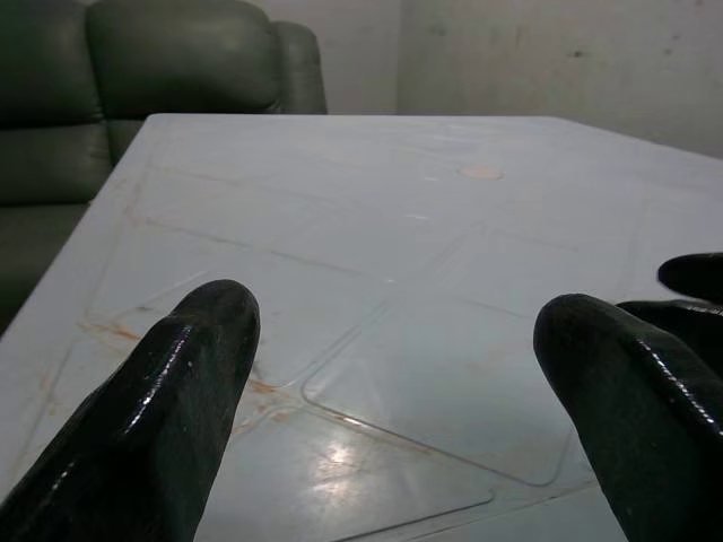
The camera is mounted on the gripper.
### Is it pixel (363, 185) or pixel (473, 314) that's closer to the camera?
pixel (473, 314)

### Calculate the distance from pixel (205, 122) to pixel (160, 119). (in centimeters) Just the number.
7.2

### Given 73 centimetres, is pixel (125, 210) nearer the camera than that? Reply YES or NO.
YES

### Guess how far pixel (160, 119) is from the lens. (in centimeters) Just the number.
74.7

### How far from the camera would you say pixel (205, 122) is? (in centimeters) Just the number.
74.8

### Compared with pixel (438, 299), is pixel (475, 141) closer to the camera? Reply YES or NO.
NO

### Checking: how far is pixel (473, 314) from pixel (475, 141)? (in centimeters) Just the number.
50.6

### Work out how far pixel (363, 185) is from pixel (438, 299). (in centimeters) Just the number.
22.8

